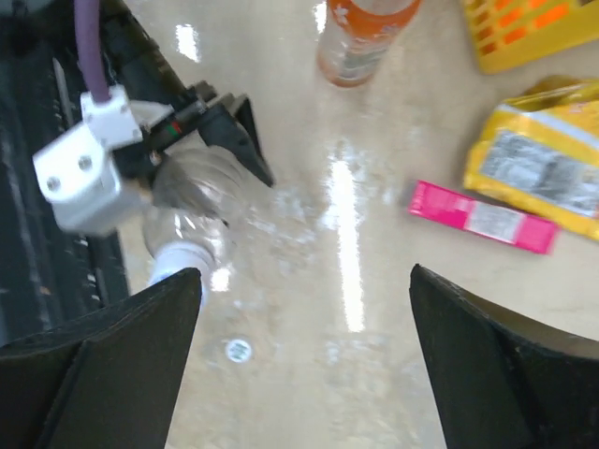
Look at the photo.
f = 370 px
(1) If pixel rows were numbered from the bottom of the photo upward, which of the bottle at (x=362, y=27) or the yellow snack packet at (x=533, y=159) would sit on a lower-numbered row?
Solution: The yellow snack packet.
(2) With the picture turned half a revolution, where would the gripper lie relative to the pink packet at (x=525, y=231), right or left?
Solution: Right.
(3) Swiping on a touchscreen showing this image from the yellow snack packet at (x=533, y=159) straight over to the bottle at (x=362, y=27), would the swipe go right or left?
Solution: Left.
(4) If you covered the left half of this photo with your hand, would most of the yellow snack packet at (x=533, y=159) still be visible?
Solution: Yes.
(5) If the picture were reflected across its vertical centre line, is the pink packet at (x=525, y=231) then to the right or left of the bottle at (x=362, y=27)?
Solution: Left.
